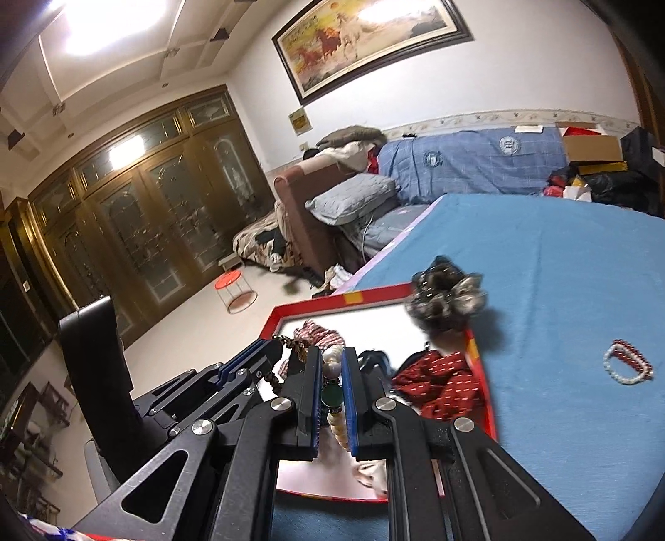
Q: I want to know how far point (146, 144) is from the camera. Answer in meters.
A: ~2.28 meters
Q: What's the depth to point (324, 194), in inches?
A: ~66 inches
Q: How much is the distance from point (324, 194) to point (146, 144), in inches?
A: ~105 inches
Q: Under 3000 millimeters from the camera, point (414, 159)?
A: Yes
